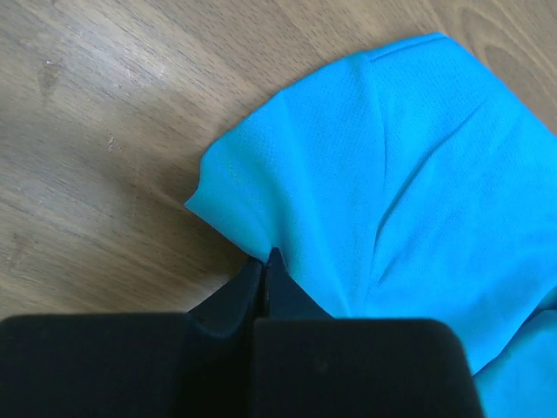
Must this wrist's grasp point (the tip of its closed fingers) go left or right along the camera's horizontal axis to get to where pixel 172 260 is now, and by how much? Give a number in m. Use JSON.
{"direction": "left", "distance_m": 0.038}

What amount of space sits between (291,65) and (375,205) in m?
0.072

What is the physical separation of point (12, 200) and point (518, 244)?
9.54 inches

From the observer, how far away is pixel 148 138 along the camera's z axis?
125 mm

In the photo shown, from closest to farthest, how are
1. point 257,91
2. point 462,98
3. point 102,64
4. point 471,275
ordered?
point 102,64, point 257,91, point 462,98, point 471,275

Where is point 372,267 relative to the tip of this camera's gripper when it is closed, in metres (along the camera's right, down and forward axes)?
(0.051, 0.008, 0.017)

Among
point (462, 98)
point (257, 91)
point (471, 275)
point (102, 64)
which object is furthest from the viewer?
point (471, 275)

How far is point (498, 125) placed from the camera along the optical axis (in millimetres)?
168

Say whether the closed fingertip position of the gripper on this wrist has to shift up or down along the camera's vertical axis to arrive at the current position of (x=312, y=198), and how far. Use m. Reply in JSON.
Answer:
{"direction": "up", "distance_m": 0.025}

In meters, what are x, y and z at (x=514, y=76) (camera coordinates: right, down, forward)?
(0.126, -0.073, 0.181)

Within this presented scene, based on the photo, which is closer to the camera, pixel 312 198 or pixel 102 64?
pixel 102 64

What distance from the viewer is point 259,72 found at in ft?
0.439

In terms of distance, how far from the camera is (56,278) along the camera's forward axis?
125 millimetres

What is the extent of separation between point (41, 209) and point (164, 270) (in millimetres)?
49

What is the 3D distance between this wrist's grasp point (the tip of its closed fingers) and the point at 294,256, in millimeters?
13

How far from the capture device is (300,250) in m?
0.145

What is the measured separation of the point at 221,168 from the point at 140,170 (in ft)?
0.099

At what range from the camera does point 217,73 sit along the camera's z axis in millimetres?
128

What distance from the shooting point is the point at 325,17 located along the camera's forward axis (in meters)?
0.138

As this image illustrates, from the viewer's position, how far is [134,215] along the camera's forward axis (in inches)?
5.11

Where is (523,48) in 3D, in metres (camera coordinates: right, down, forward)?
(0.128, -0.087, 0.178)

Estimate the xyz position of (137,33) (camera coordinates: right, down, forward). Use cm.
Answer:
(-4.9, -6.2, 11.6)

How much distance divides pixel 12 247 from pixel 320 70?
0.133 m

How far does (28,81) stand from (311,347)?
12.7cm

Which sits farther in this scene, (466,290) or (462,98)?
(466,290)

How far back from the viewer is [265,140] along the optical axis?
13.4cm

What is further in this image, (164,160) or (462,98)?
(462,98)
